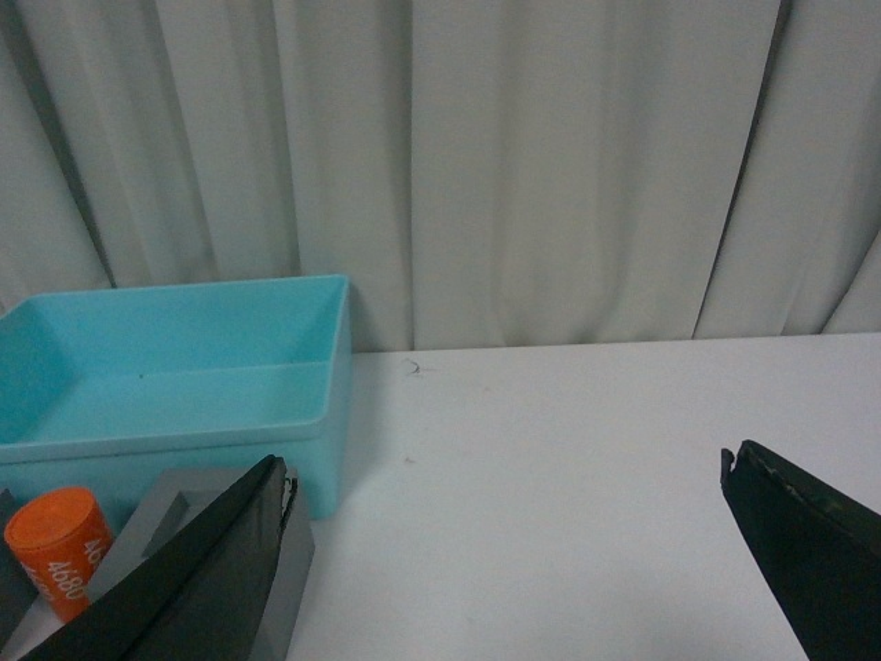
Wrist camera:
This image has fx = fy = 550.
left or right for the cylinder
Left.

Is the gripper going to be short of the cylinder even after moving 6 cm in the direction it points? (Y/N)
Y.

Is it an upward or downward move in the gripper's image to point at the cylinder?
Down.

